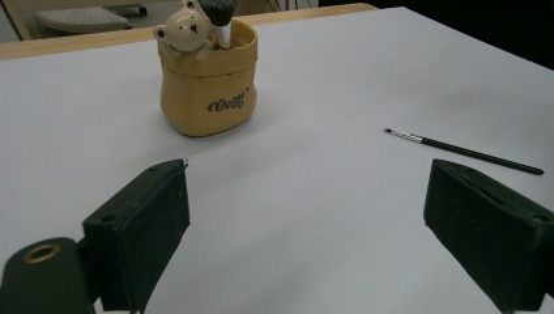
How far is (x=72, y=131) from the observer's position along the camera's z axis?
0.784 feet

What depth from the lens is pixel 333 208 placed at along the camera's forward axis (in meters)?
0.213

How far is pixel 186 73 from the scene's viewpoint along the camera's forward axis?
208 mm

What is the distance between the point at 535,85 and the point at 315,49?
321 millimetres

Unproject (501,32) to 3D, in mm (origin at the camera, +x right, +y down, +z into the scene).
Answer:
(715, -400, 901)

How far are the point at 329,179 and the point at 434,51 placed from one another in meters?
0.361

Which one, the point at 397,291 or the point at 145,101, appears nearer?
the point at 397,291

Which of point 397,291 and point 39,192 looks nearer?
point 397,291

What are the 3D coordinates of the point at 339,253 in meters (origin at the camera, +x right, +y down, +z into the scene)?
(0.041, 0.063, 0.187)

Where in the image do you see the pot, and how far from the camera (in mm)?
[209, 75], 211 mm

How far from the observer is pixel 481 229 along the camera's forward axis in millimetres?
72

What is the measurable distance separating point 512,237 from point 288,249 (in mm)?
137

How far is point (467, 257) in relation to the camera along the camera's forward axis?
7.7 centimetres

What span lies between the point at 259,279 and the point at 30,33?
4.927 feet

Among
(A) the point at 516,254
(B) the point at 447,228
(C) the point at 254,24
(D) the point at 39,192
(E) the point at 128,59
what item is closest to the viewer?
(A) the point at 516,254

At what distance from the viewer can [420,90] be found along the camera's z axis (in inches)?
14.16

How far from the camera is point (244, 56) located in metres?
0.221

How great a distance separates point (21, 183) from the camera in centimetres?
19.7
